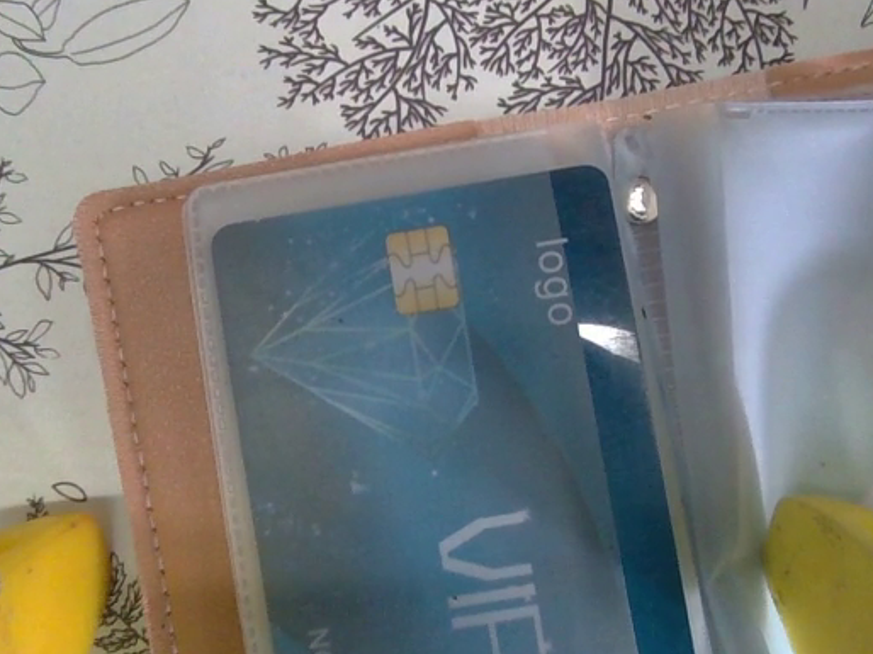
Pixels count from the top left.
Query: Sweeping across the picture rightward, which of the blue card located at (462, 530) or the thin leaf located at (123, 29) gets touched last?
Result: The blue card.
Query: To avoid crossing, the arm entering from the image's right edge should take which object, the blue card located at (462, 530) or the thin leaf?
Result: The blue card.
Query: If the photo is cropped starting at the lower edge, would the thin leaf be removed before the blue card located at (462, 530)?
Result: No.
